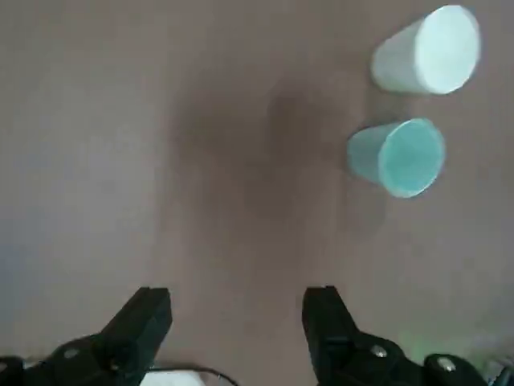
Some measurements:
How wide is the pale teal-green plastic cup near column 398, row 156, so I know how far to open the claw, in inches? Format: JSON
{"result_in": 3.9}
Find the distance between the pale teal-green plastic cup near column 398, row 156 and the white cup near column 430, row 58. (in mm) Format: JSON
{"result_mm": 103}
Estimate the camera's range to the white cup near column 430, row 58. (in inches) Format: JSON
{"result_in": 11.4}
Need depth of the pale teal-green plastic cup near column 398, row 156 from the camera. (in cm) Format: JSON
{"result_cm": 34.7}
